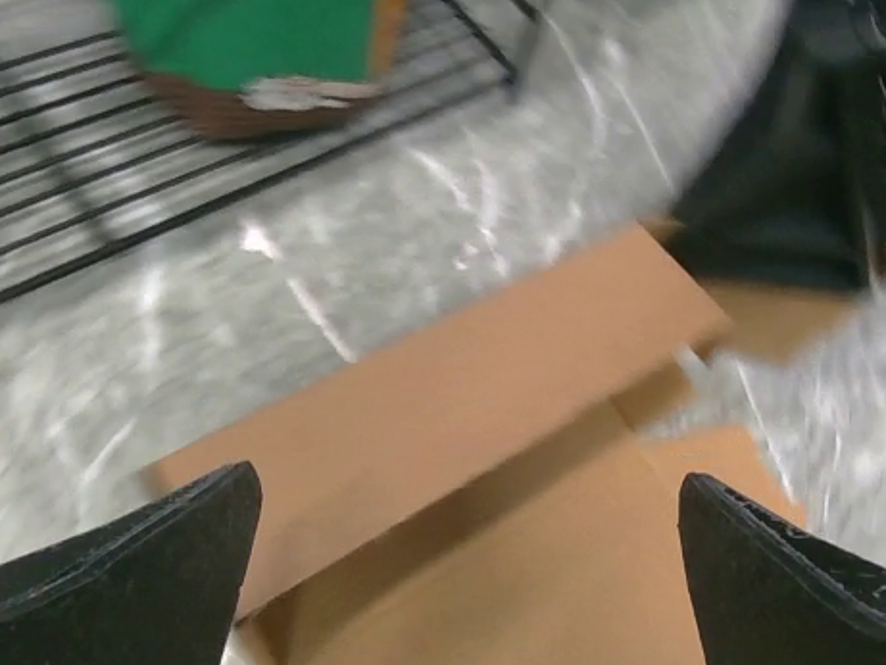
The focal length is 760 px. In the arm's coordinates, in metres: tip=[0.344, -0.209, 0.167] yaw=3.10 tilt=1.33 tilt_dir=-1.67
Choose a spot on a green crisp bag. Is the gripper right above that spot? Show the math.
Green crisp bag: pixel (264, 33)
Spot straight below the gripper: (390, 611)
Offset right in the image ≈ -0.068 m
Offset up in the image ≈ 0.191 m
Image right, in the arm's axes = (cos(yaw), sin(yaw)) = (cos(3.10), sin(3.10)) = (-0.999, 0.042)
Image up, in the arm's axes = (-sin(yaw), cos(yaw)) = (-0.042, -0.999)
Move = offset right * image right + offset up * image up = -0.068 * (-0.999, 0.042) + 0.191 * (-0.042, -0.999) = (0.060, -0.194) m
New position = tip + move = (0.344, -0.209) + (0.060, -0.194) = (0.404, -0.403) m
Length of the move = sqrt(0.060^2 + (-0.194)^2) = 0.203 m
Lined up (within 0.02 m)? 0.203 >= 0.02, so no
